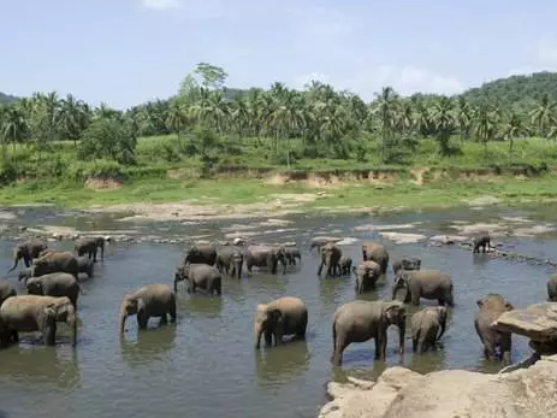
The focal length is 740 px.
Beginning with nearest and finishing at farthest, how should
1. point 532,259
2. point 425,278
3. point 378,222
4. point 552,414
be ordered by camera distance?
point 552,414
point 425,278
point 532,259
point 378,222

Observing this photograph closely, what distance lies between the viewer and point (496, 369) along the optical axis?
19.7 m

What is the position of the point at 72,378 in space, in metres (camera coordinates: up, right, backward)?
(-4.45, -5.40, -19.33)

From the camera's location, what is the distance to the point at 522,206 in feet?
234

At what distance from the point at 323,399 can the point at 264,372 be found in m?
2.52

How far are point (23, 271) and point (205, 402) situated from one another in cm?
1757

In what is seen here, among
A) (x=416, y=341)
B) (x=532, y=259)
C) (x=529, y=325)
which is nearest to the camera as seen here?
(x=529, y=325)

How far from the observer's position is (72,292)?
25.8 meters

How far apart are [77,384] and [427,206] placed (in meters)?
55.4

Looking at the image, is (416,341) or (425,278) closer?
(416,341)

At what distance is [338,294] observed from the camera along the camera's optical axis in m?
29.9

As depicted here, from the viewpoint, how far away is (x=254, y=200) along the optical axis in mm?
73295

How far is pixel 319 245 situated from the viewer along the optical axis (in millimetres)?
41919

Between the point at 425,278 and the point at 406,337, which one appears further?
the point at 425,278

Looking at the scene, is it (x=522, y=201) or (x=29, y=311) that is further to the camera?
(x=522, y=201)

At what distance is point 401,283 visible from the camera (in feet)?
95.4

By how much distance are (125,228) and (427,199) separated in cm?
3353

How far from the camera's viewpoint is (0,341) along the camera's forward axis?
22022mm

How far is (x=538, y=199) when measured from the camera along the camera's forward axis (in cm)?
7784

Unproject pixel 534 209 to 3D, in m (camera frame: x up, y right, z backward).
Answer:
(0.00, 24.01, -69.08)

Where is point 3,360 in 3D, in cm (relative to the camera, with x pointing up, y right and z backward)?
(-425, -772, -2064)

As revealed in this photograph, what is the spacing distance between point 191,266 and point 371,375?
12.6 meters

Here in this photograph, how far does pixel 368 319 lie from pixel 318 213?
44533 millimetres
